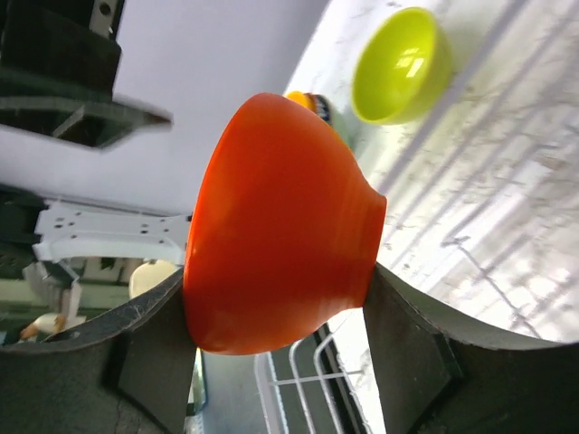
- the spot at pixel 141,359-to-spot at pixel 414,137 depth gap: 299 mm.
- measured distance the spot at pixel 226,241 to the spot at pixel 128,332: 37 mm.
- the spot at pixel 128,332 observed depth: 76 mm.
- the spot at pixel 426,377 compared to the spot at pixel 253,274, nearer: The spot at pixel 426,377.
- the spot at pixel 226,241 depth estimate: 105 mm.
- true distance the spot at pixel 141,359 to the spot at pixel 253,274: 39 mm.
